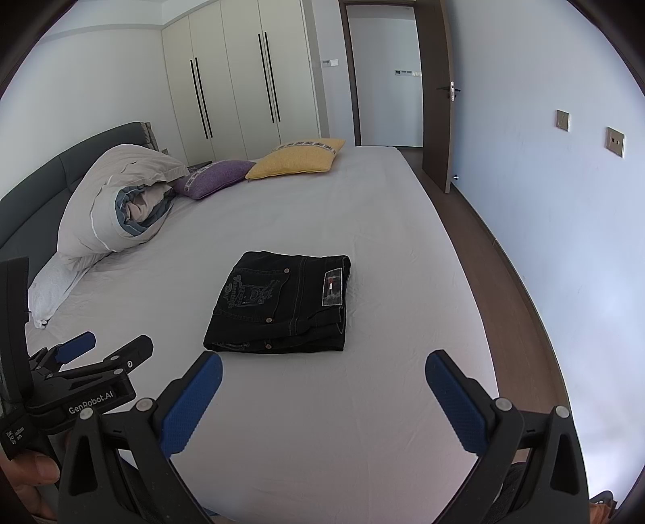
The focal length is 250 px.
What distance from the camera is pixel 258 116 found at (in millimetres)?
2082

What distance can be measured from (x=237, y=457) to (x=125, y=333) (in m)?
0.473

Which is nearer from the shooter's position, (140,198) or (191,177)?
(140,198)

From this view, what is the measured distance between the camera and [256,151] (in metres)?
2.374

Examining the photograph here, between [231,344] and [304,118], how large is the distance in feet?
7.824

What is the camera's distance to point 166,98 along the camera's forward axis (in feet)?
5.908

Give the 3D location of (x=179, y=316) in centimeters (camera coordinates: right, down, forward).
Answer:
(-33.7, 8.9, 52.3)

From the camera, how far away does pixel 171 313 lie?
0.533 m

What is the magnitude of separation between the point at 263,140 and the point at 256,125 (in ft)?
0.590

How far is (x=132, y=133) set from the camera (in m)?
1.426

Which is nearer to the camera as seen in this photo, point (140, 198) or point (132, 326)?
point (132, 326)

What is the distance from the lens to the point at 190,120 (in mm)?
2097

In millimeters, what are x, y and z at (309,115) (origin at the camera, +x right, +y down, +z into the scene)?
(-118, -1593, 2054)

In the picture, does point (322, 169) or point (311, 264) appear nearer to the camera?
point (311, 264)

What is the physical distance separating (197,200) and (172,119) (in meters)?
1.927

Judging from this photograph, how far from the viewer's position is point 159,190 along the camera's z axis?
99.9 cm

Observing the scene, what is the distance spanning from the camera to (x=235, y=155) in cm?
242.3
